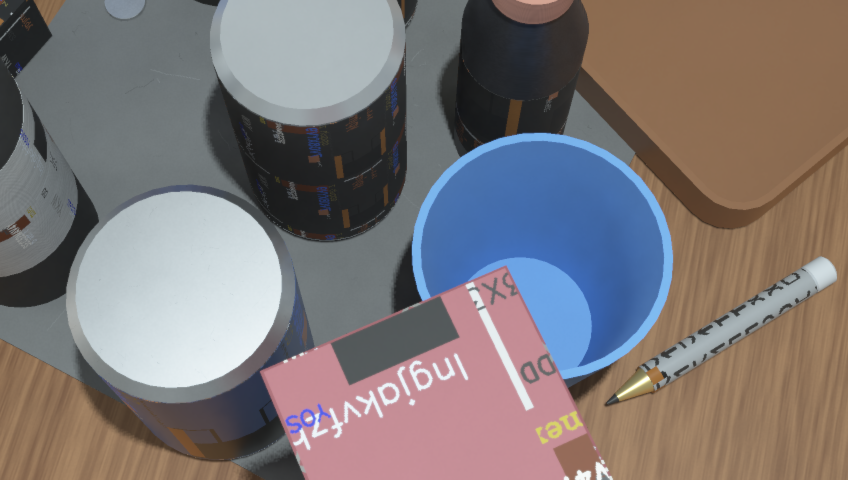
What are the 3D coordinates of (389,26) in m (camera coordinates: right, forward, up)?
(-0.012, 0.443, 0.071)

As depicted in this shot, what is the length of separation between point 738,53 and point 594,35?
0.206 ft

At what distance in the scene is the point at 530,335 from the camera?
328 millimetres

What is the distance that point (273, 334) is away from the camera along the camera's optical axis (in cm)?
42.1

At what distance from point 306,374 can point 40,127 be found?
18.8cm

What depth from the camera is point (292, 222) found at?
52.9 cm

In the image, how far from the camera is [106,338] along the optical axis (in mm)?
419

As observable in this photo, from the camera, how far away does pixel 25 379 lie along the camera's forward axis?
0.529 metres

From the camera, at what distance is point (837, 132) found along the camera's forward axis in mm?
562

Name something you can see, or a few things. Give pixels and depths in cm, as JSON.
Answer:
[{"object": "can", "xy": [189, 316], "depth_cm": 42.2}]

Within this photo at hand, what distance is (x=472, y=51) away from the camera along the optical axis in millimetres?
468

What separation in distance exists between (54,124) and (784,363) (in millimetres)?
320

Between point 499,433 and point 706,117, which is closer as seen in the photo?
point 499,433

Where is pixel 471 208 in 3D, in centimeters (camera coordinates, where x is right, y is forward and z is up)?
(1.8, 49.0, 1.2)

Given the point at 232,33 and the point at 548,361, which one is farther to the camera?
the point at 232,33

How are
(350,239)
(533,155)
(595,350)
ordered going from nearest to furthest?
(533,155), (595,350), (350,239)

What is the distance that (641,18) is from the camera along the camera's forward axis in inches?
22.81

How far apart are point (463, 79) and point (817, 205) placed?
169 mm
